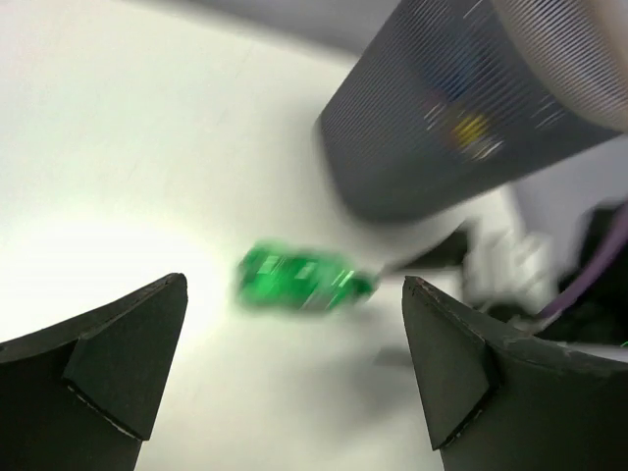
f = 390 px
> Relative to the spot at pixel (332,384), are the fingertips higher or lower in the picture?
In the picture, the fingertips appear higher than the spot at pixel (332,384).
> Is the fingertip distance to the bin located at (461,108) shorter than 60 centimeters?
yes
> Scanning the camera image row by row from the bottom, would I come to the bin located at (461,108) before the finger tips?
No.
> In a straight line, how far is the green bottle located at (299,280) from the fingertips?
Right now, the green bottle located at (299,280) is 25.9 centimeters from the gripper tips.
